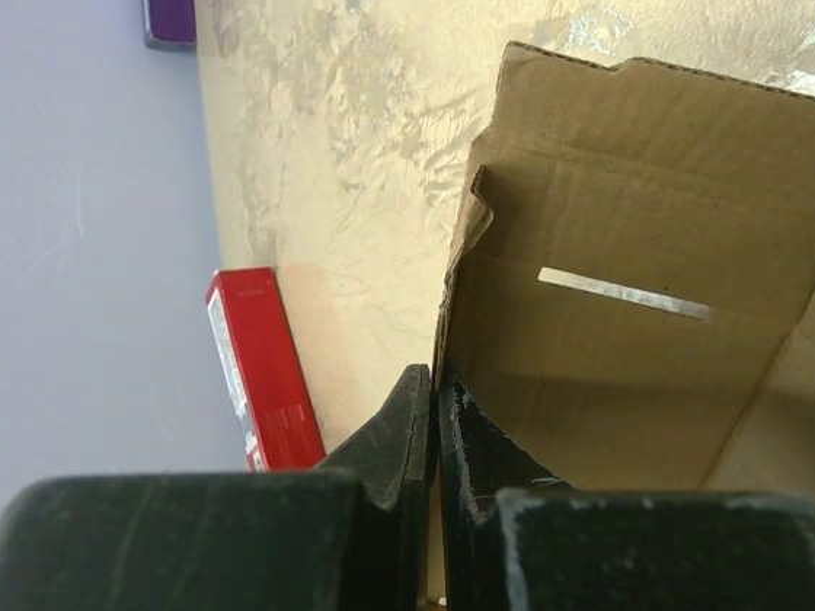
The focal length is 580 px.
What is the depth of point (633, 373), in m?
0.149
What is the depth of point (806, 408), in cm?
13.1
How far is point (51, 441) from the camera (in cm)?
53.4
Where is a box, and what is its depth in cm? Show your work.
Position in the image: (269, 394)
Edge pixels: (225, 380), (298, 360)
Span in the image = sqrt((298 - 225)^2 + (380 - 360)^2) = 76 px
Actual span: about 5.6 cm
Depth = focal length * actual span / span in the image = 580 * 5.6 / 76 = 42.7 cm
